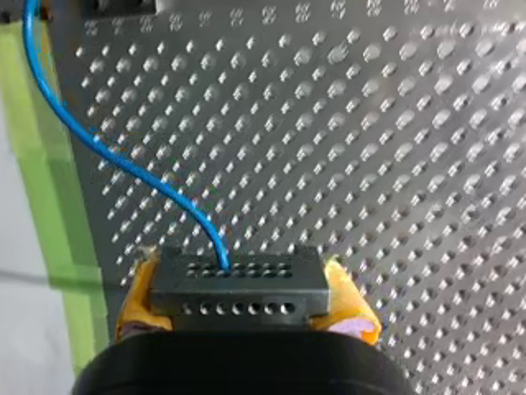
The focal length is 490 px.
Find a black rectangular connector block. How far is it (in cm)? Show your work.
Location: (265, 295)
Edges: (150, 290), (327, 288)
Span in the image = sqrt((327 - 150)**2 + (290 - 288)**2) = 177 px
Real span ~ 3.9 cm
Distance = focal length * real span / span in the image = 490 * 3.9 / 177 = 10.8 cm
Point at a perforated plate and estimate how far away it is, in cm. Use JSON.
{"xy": [357, 124], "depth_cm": 30.5}
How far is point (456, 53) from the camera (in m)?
0.276
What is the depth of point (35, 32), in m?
0.337
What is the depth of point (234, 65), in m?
0.312
